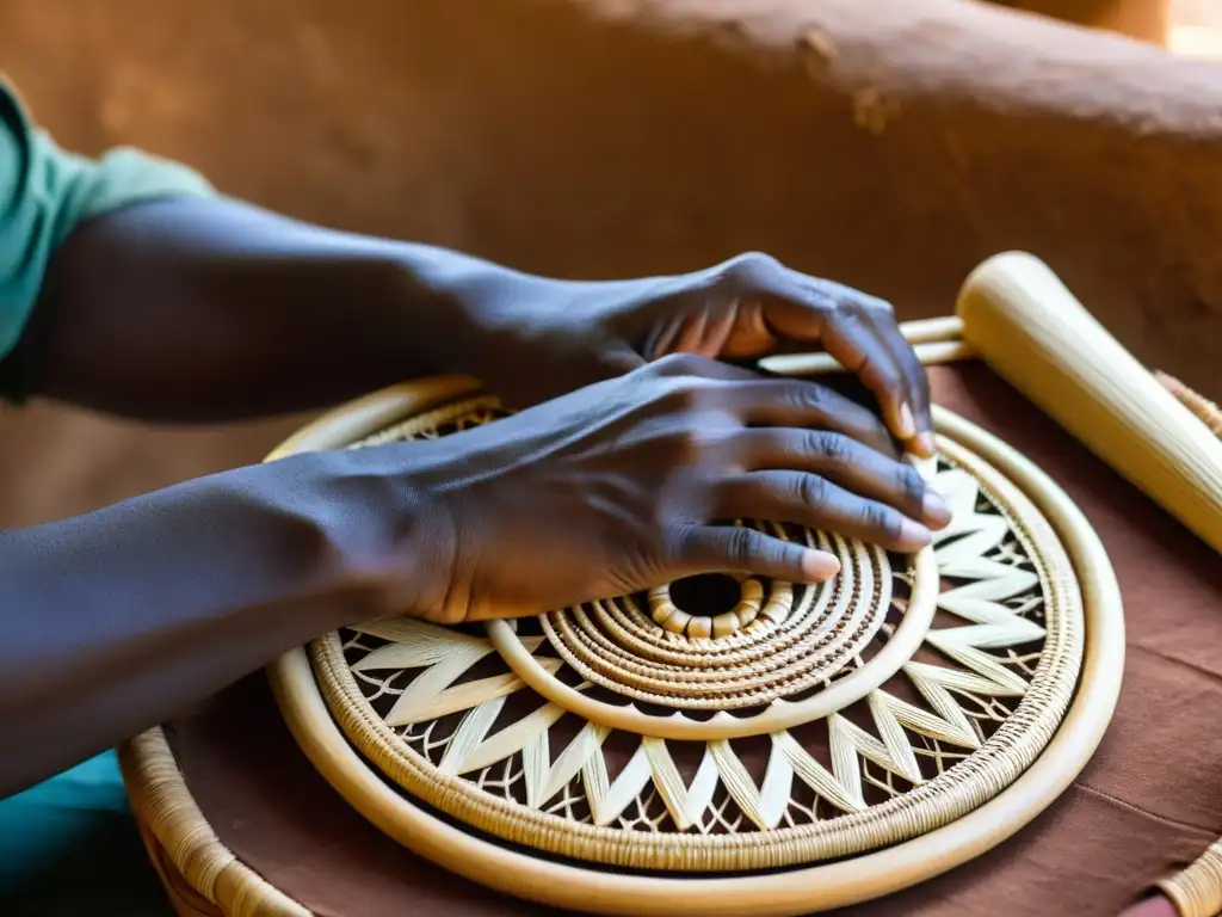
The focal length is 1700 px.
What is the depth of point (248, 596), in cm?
54.7
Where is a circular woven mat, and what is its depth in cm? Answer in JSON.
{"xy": [726, 690], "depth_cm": 55.9}
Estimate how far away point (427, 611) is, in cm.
58.4
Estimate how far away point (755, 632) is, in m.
0.576
